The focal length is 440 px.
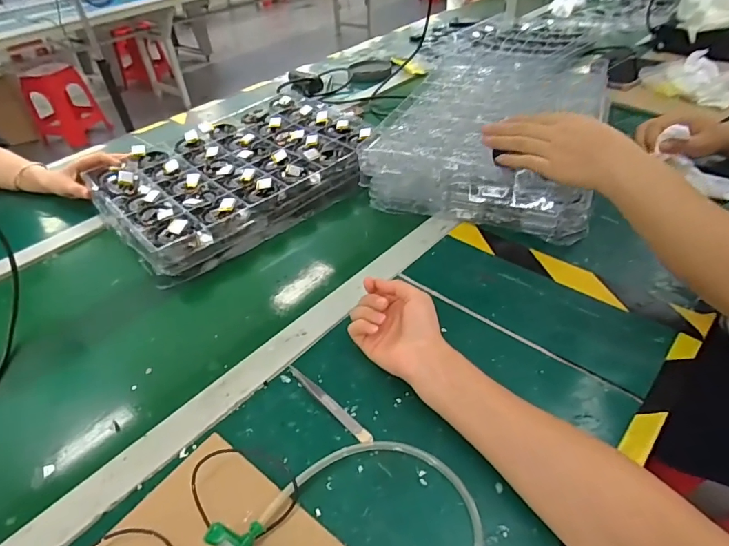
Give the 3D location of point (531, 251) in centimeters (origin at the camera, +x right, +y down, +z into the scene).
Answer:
(21.3, -2.7, 57.0)

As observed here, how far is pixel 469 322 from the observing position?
486 mm

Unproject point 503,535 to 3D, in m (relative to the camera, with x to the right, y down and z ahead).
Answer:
(0.103, 0.196, 0.331)

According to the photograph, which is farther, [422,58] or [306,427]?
[422,58]

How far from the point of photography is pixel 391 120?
73.5 cm

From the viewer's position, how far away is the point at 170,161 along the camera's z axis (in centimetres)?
72.6

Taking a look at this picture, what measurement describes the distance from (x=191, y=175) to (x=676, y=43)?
1095mm

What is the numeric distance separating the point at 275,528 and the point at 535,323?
33.1 centimetres

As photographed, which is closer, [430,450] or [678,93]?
[430,450]

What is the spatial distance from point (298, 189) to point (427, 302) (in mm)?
339

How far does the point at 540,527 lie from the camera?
0.33 metres

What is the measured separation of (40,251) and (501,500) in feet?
2.31

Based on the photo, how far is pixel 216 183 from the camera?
26.55 inches

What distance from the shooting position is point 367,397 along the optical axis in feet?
1.39

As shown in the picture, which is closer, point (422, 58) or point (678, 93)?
point (678, 93)

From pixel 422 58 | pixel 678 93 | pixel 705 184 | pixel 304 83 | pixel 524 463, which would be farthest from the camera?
pixel 422 58

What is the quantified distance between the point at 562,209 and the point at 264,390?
0.41 meters

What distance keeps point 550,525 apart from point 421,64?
107.6 centimetres

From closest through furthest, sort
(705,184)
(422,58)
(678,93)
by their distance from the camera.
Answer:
(705,184), (678,93), (422,58)

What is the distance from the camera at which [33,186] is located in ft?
2.43

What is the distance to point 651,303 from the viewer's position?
1.674ft

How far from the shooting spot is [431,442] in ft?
1.27

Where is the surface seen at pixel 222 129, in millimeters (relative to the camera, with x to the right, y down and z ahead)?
(-265, -269, 804)
